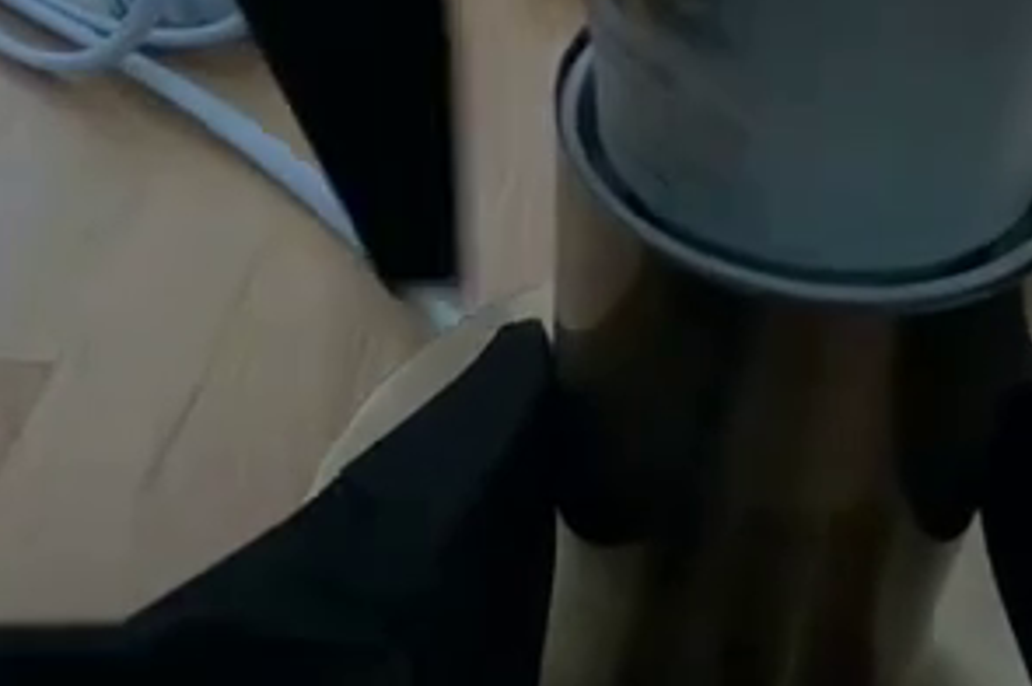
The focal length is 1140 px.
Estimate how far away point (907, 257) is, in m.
0.070
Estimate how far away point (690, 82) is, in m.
0.063
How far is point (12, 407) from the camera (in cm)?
14.8
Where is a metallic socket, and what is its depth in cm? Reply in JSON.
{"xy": [781, 397], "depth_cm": 7.5}
